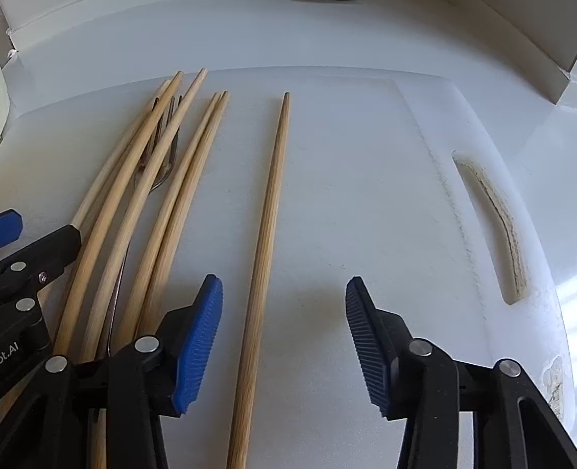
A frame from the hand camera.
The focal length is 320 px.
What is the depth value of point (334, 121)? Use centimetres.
18.2 centimeters
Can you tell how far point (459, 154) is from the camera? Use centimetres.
17.4 centimeters
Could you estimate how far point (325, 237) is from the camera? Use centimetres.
14.5 centimeters
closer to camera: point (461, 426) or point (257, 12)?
Point (461, 426)
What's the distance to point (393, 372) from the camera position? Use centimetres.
7.1 centimeters
